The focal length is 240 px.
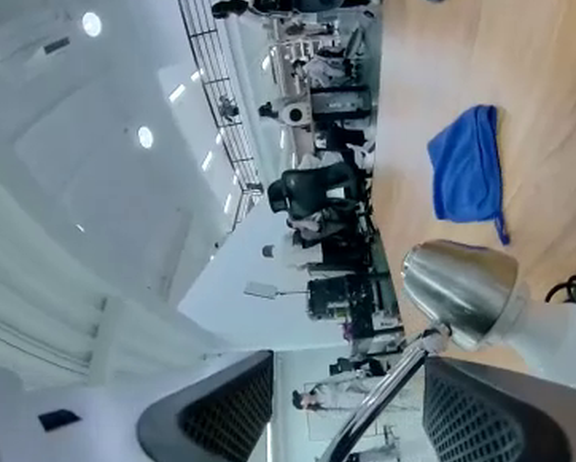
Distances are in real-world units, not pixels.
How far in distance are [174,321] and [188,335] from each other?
12.88 inches

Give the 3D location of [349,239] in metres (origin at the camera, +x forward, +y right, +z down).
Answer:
(2.992, 0.773, 0.109)

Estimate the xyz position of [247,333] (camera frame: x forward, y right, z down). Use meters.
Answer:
(3.192, -0.593, 1.388)

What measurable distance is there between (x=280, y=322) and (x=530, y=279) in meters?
3.282

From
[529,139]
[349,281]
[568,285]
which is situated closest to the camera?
[568,285]

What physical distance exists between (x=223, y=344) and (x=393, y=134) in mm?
3377

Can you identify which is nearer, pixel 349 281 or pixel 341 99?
pixel 349 281

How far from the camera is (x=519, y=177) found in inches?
6.49

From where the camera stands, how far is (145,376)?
7.002 feet

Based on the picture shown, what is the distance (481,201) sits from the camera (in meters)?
0.218

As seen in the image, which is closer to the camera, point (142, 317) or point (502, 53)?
point (502, 53)

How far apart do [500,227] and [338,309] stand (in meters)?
2.164

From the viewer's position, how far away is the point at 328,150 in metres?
2.078

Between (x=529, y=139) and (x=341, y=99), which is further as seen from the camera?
(x=341, y=99)

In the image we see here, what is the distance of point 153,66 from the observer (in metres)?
4.512

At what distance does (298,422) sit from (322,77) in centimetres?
541.5

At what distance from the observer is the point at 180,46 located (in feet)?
14.311

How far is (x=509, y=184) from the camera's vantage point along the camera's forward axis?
17.9 cm

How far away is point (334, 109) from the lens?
9.154 ft

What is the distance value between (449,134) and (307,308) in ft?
10.266

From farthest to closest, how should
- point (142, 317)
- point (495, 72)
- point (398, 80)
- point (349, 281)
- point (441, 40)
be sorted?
point (142, 317), point (349, 281), point (398, 80), point (441, 40), point (495, 72)

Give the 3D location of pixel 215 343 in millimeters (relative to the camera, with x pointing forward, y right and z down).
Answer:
(3190, -1050, 1523)

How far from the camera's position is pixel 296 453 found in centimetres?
330.7
